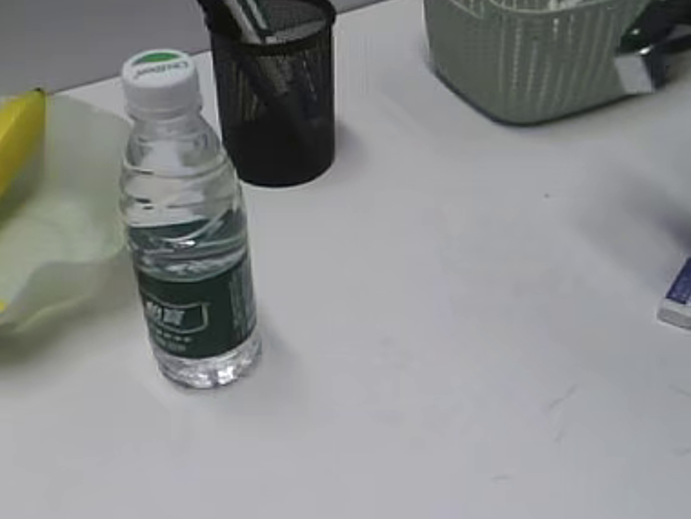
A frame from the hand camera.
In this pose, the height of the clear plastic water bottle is 6.8in.
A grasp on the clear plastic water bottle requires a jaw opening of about 2.1in.
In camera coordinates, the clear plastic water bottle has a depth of 15.8in.
